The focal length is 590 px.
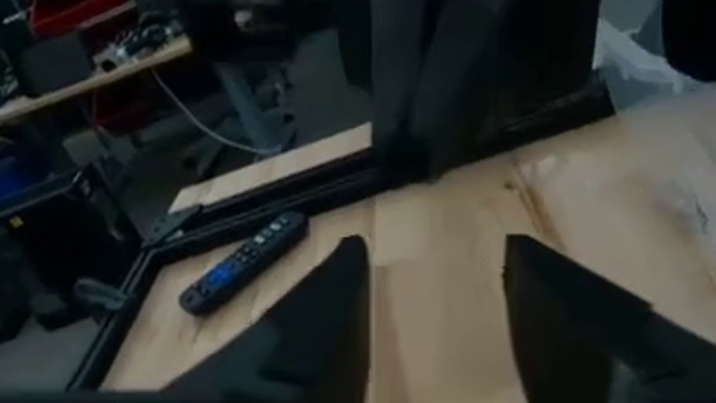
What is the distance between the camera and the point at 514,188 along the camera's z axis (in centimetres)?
51.0

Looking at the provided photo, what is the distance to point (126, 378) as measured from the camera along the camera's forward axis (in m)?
0.51

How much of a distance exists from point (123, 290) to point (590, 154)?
1.519 feet

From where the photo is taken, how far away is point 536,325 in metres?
0.09

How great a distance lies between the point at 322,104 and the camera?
3.33 m

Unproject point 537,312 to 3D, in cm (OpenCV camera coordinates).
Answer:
(2.6, 1.6, 8.6)

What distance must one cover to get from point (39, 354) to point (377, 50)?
2.61 metres

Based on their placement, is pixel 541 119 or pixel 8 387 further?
pixel 8 387

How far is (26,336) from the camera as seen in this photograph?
8.137 ft

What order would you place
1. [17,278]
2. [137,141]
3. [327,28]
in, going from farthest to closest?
[137,141], [17,278], [327,28]

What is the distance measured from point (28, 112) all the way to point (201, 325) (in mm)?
2543

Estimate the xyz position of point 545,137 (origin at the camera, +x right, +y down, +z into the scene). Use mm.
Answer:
(179, -61, 558)

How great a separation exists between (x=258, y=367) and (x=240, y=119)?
3.10 m

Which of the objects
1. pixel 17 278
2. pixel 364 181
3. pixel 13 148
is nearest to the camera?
pixel 364 181

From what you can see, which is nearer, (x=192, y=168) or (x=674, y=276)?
(x=674, y=276)

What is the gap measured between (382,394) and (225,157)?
298.6cm

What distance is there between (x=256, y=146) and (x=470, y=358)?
2.69 meters

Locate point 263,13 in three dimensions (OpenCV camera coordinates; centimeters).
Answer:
(-3.1, -6.2, 19.0)

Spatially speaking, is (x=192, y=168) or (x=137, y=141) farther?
(x=137, y=141)

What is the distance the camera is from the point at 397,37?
113mm

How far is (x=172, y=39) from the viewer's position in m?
2.52

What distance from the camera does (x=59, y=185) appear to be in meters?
2.24

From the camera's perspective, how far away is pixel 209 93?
3.04 meters
